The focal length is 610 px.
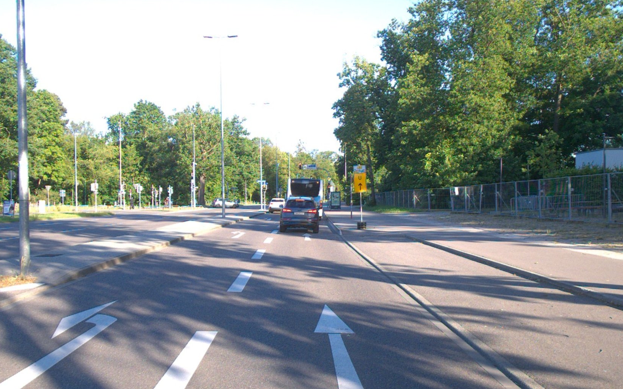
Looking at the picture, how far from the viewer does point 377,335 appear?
7.24m

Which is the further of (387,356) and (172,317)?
(172,317)

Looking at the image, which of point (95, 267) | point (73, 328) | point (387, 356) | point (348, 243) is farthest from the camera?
point (348, 243)

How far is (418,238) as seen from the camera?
22.6m

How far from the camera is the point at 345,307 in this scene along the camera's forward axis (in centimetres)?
914

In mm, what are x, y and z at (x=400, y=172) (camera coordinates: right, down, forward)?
(10813, -2612, 75052)

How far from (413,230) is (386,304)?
60.2 feet

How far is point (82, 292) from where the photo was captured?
33.1 ft

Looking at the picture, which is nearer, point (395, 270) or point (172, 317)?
point (172, 317)

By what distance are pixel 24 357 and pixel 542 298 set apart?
720 centimetres

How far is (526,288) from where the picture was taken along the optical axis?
34.2ft

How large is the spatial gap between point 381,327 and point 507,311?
200cm

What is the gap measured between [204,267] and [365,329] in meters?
7.20

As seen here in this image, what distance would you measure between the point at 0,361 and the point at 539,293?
25.4 ft

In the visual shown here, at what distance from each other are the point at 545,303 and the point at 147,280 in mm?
7092

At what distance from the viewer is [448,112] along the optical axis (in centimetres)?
6480

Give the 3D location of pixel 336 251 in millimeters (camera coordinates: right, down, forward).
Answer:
(783, 1724, 19344)

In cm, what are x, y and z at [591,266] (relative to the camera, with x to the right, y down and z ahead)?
(558, 136, 1225)

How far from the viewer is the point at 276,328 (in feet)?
24.6

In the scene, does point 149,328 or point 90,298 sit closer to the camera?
point 149,328

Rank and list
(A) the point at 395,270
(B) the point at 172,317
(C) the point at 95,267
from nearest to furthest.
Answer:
1. (B) the point at 172,317
2. (C) the point at 95,267
3. (A) the point at 395,270

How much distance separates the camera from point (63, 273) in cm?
1155

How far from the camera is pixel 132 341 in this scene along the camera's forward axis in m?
6.71
